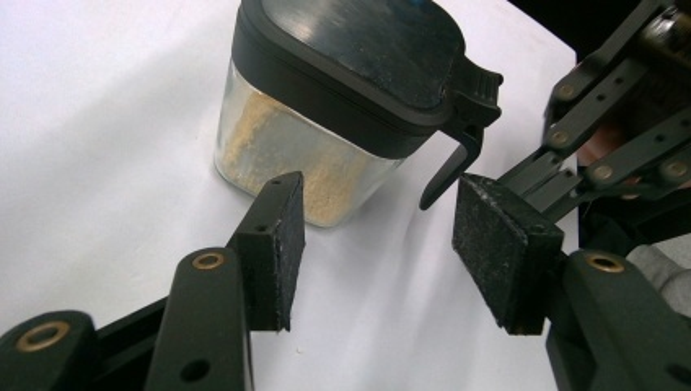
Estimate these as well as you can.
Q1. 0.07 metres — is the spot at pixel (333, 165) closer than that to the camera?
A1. no

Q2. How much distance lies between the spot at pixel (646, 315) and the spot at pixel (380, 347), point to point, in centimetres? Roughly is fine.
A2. 12 centimetres

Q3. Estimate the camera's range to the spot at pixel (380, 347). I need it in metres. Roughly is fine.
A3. 0.16 metres

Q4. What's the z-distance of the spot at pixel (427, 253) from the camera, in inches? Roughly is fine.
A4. 8 inches

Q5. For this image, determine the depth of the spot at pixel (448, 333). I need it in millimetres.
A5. 178 millimetres

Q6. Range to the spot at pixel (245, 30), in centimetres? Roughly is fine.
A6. 11 centimetres

